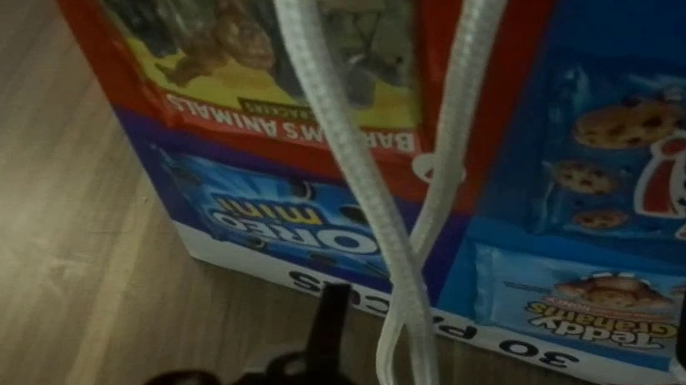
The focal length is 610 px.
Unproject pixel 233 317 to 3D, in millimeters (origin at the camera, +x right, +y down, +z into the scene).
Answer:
(-50, 58, 287)

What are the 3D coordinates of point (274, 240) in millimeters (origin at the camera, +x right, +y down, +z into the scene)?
(-27, 19, 247)

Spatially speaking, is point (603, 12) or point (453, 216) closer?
point (603, 12)

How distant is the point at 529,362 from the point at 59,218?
232 mm

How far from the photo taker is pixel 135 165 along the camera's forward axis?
0.33 meters

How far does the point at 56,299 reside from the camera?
28.8cm

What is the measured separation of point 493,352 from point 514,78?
0.604ft

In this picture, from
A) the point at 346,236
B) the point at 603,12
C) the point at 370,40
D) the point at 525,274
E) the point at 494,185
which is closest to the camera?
the point at 603,12

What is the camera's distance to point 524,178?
159mm

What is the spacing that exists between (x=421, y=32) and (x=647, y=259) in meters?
0.10

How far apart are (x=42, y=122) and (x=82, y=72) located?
1.46 inches

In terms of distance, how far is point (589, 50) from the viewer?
4.78 inches

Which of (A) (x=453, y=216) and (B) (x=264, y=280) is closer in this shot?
(A) (x=453, y=216)

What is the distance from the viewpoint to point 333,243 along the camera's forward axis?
0.23m

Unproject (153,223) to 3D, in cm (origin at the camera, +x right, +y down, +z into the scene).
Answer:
(-9.2, 1.6, 31.0)

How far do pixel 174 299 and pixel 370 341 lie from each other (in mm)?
93

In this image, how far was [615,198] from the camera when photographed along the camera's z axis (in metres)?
0.16

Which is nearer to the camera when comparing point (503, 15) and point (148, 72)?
point (503, 15)

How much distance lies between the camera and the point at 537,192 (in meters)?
0.16

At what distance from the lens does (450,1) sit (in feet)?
0.40

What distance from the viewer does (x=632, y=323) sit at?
208 millimetres

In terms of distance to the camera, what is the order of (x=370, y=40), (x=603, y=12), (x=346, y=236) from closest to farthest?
(x=603, y=12) → (x=370, y=40) → (x=346, y=236)
